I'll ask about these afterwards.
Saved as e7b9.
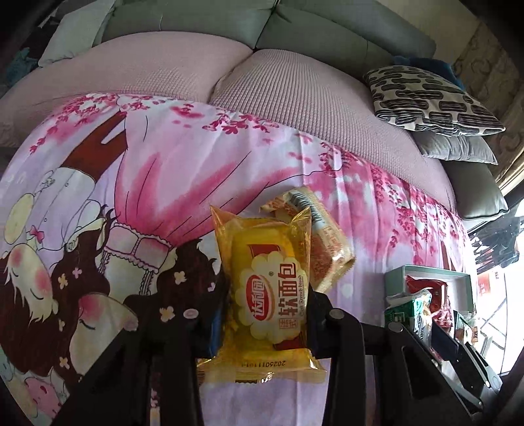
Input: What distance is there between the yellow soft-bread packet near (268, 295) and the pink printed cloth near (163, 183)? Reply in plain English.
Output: The pink printed cloth near (163, 183) lies at a distance from the yellow soft-bread packet near (268, 295) of about 0.148 m.
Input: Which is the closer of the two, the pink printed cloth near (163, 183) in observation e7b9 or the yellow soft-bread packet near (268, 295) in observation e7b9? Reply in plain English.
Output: Depth-wise, of the pink printed cloth near (163, 183) in observation e7b9 and the yellow soft-bread packet near (268, 295) in observation e7b9, the nearer is the yellow soft-bread packet.
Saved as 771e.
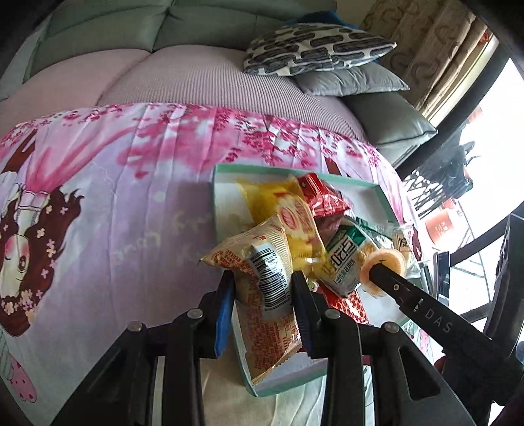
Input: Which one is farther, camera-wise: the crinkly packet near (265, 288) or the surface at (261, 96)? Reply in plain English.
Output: Out of the crinkly packet near (265, 288) and the surface at (261, 96), the one further from the camera is the surface at (261, 96).
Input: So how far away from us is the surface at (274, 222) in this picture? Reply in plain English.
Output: The distance between the camera and the surface at (274, 222) comes out to 0.126 m.
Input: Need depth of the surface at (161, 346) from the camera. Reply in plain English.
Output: The surface at (161, 346) is at a depth of 0.062 m.
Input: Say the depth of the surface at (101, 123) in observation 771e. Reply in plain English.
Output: Measured from the camera, the surface at (101, 123) in observation 771e is 0.217 m away.
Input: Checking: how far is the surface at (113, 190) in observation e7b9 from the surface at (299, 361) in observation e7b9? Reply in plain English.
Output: The estimated distance from the surface at (299, 361) in observation e7b9 to the surface at (113, 190) in observation e7b9 is 0.204 m.
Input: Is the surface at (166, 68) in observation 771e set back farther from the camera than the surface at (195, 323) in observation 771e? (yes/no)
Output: Yes
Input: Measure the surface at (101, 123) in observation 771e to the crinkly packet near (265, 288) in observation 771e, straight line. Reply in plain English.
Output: The distance separating the surface at (101, 123) in observation 771e and the crinkly packet near (265, 288) in observation 771e is roughly 0.348 m.
